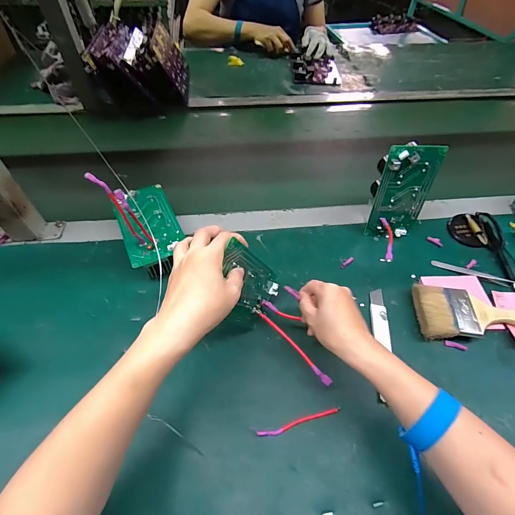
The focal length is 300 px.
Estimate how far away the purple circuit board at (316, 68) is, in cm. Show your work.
Edges: (291, 68), (339, 72)
True size: about 14.8 cm
Size in pixels = sqrt((339 - 291)^2 + (72 - 68)^2) = 48 px
Depth = focal length * true size / size in pixels = 300 * 14.8 / 48 = 92.5 cm
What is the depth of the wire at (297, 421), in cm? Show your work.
Edges: (257, 436), (338, 411)
True size: about 9.5 cm
Size in pixels = sqrt((338 - 257)^2 + (436 - 411)^2) = 85 px
Depth = focal length * true size / size in pixels = 300 * 9.5 / 85 = 33.5 cm
